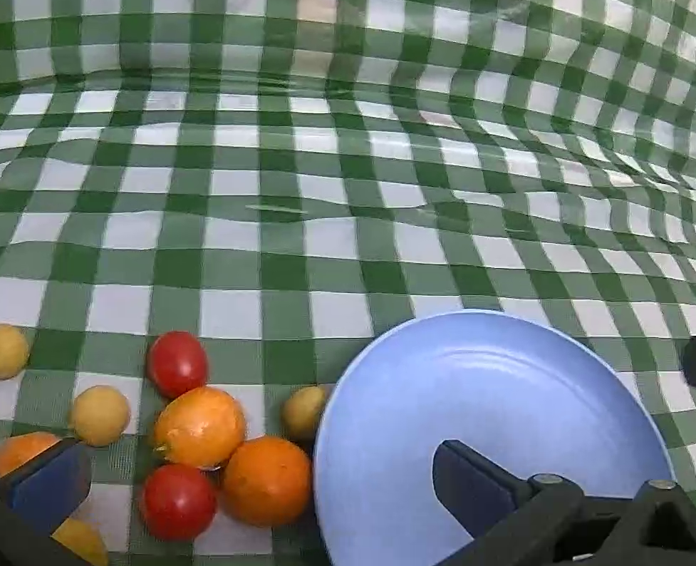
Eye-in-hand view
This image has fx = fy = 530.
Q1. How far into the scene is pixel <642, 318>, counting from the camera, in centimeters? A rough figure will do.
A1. 36cm

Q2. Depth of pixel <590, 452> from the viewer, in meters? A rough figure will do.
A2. 0.27m

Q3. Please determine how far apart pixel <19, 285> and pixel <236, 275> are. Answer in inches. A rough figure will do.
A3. 5in

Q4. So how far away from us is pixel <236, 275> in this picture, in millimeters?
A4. 304mm

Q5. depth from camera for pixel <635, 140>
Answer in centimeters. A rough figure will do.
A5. 55cm

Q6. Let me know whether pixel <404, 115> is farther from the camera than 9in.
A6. yes

